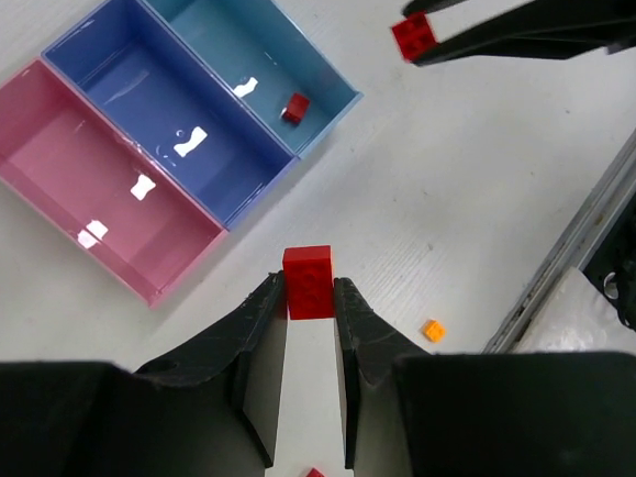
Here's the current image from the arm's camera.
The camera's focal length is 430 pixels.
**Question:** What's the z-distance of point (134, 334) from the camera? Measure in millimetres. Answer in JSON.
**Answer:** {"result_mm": 355}

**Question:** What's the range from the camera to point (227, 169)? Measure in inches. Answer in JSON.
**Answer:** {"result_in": 14.7}

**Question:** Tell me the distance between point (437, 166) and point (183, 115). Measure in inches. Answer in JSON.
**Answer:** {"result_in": 9.7}

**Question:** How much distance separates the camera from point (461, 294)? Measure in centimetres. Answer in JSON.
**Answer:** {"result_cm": 44.1}

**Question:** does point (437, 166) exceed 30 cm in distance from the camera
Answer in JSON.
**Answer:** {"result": true}

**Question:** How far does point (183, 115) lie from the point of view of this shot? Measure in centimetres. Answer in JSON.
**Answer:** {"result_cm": 36.4}

